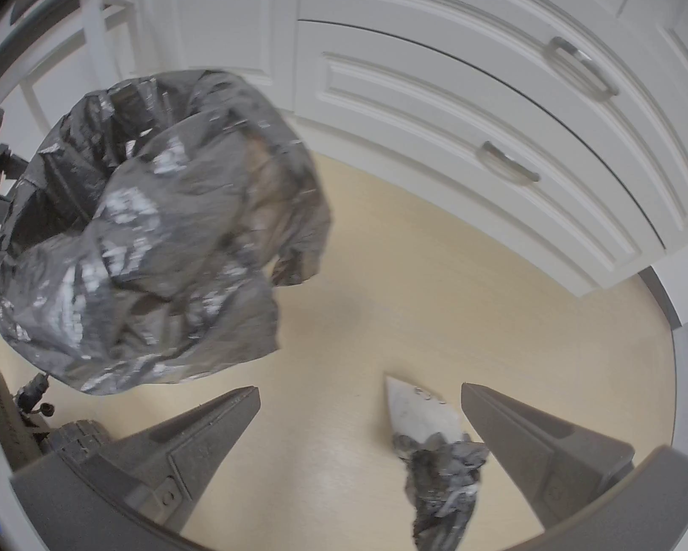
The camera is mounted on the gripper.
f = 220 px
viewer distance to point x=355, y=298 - 0.320 meters
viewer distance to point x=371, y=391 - 0.265 meters
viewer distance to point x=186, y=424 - 0.051 meters
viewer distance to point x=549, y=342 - 0.326 meters
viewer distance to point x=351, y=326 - 0.301 meters
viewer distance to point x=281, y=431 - 0.230 meters
